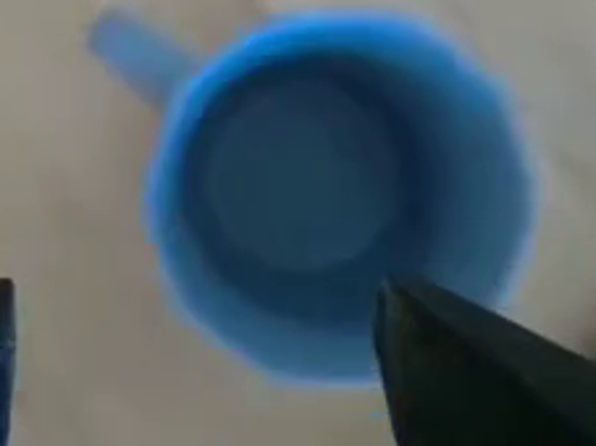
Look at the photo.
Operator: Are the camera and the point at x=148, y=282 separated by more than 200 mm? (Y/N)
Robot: Y
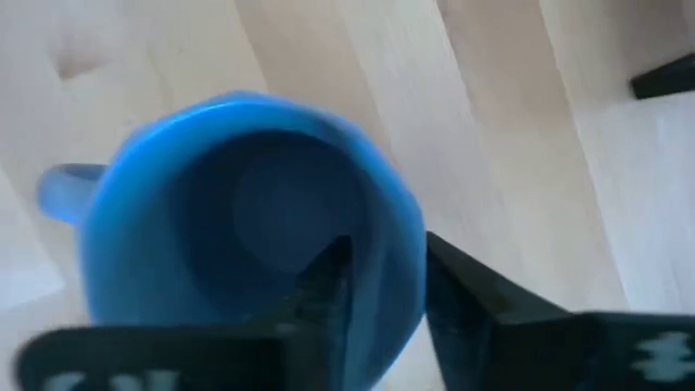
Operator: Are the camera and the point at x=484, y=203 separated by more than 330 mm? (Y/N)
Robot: N
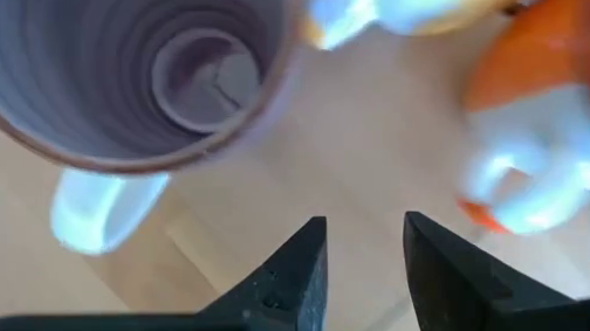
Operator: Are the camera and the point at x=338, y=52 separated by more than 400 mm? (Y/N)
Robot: N
